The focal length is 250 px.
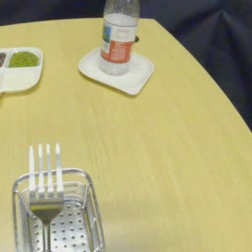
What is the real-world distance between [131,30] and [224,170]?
0.314 metres

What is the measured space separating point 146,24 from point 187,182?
0.589 meters

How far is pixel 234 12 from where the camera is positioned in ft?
2.584

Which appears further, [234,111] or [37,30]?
[37,30]

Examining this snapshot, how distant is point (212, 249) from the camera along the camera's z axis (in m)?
0.274

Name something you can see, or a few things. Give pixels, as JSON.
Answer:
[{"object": "fork", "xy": [44, 185]}]

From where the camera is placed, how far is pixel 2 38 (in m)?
0.568

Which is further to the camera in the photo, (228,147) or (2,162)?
(228,147)

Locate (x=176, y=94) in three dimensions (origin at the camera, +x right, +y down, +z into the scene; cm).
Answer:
(10.5, -7.3, 49.0)

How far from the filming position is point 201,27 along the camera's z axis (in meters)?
0.948

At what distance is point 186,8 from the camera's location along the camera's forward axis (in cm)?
86.5

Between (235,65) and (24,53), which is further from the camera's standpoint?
(235,65)

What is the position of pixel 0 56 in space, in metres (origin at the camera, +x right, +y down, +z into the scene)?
(-0.268, -0.189, 0.481)

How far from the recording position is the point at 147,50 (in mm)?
595

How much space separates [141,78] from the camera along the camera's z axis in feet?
1.614

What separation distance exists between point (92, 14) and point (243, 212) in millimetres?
831

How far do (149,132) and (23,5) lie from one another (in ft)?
2.205

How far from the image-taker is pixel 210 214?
0.315m
